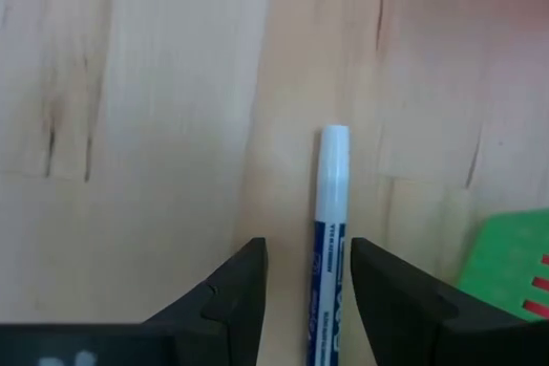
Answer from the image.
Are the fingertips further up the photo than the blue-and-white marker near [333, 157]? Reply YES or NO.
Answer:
NO.
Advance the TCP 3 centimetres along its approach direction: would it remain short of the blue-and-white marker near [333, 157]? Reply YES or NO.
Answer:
NO.
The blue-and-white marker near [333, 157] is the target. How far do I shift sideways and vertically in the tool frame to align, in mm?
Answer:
9 millimetres to the right; 27 millimetres up.
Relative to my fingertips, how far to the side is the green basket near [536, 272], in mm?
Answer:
66 millimetres to the right.
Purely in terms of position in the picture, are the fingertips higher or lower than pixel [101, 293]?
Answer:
Higher.
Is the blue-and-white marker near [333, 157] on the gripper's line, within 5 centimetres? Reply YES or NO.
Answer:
YES.
